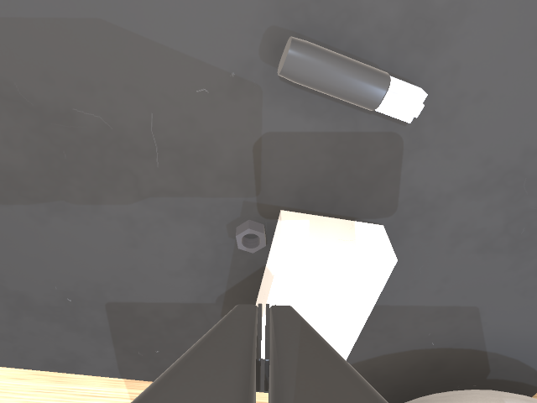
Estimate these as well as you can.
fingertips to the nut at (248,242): 7 cm.
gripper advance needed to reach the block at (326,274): 4 cm.
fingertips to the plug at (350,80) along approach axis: 5 cm.
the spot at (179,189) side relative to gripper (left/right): Left.
